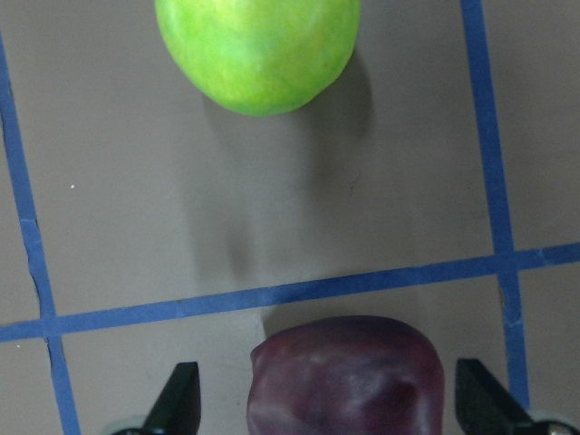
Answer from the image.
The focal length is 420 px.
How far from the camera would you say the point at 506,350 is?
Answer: Approximately 21.5 cm
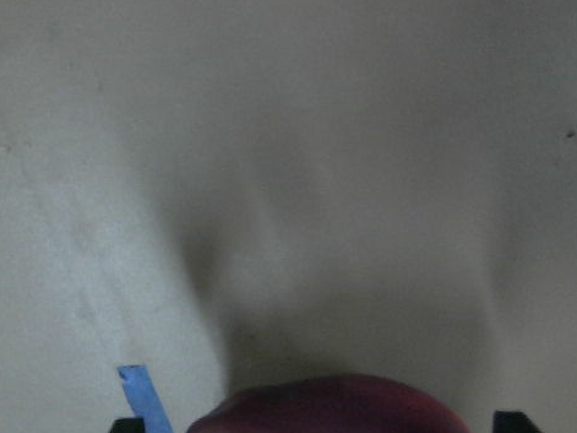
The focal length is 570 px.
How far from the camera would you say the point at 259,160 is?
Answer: Approximately 17.0 cm
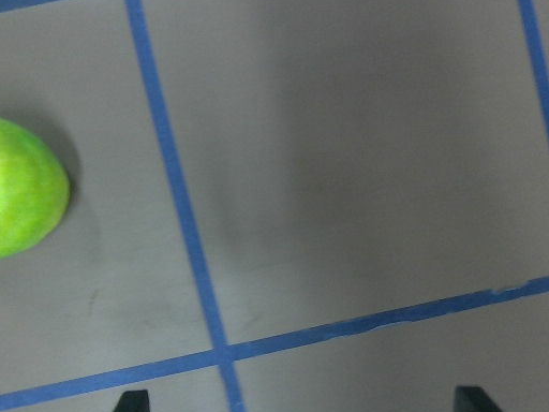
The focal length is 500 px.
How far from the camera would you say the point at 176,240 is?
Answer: Approximately 30.5 cm
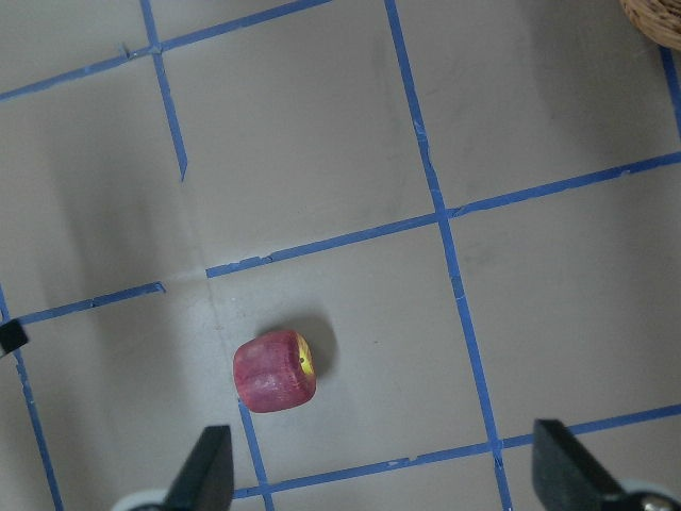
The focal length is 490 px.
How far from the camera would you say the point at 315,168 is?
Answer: Approximately 49.9 cm
